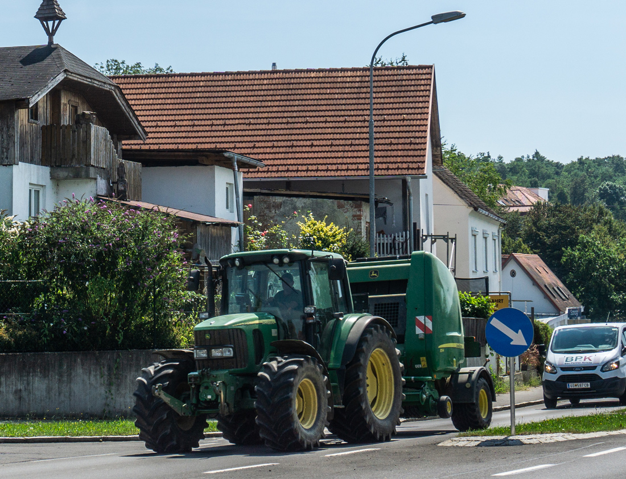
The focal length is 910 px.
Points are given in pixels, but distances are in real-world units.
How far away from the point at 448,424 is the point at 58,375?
25.0ft

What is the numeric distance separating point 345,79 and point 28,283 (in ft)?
72.5

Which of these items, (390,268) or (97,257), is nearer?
(390,268)

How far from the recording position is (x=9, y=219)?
19.2 meters

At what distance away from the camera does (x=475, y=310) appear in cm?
2698

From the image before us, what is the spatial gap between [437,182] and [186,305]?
23973 mm

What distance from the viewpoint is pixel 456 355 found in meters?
15.1

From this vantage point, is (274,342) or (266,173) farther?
(266,173)

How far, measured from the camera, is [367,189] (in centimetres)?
3391

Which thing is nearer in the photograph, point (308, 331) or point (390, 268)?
point (308, 331)

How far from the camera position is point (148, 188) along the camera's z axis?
98.1ft

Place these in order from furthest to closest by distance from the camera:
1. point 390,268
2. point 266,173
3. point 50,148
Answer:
point 266,173, point 50,148, point 390,268

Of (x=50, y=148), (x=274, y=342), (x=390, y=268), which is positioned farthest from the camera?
(x=50, y=148)

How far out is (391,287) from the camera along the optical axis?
14.9 metres

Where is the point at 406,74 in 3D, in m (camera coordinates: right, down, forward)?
(3.87, -6.83, 37.53)

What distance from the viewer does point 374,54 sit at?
2312 centimetres

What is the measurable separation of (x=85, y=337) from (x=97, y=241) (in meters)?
1.93

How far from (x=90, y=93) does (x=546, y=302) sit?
52319mm

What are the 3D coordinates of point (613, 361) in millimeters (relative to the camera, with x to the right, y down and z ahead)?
(6780, 2752, 20469)

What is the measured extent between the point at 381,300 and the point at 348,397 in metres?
3.26

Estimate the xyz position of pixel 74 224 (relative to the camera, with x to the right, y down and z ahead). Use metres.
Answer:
(-4.79, -0.29, 18.20)

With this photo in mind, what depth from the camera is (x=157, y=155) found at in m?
29.6

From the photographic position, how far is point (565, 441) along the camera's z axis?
1218 cm
